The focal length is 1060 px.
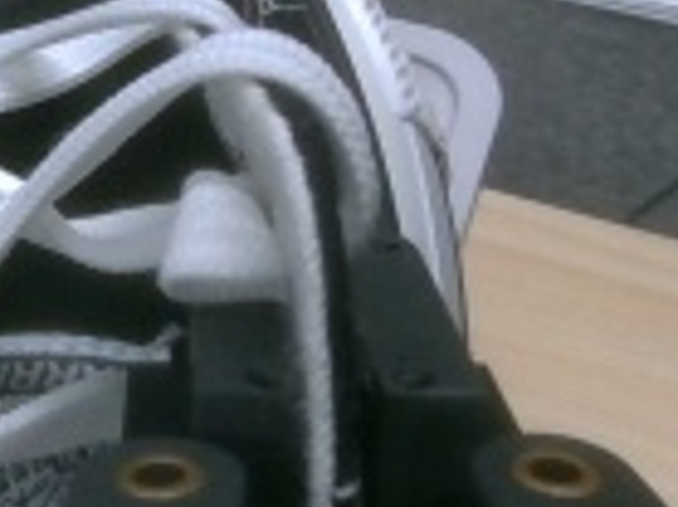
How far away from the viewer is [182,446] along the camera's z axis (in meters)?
0.074

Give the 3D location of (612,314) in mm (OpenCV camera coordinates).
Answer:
(96, 22, 398)

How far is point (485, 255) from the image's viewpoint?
1.339ft

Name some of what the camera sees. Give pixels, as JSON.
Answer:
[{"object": "held sneaker", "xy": [139, 202]}]

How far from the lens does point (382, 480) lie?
0.078 meters

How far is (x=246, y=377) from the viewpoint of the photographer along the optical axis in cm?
8.3

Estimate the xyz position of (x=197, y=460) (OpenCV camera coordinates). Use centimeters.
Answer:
(-1.0, 1.4, 7.2)

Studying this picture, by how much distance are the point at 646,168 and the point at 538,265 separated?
0.858 m

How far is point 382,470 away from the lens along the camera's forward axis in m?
0.078

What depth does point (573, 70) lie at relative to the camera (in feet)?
4.188

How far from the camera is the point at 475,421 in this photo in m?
0.079

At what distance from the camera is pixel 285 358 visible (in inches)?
3.40
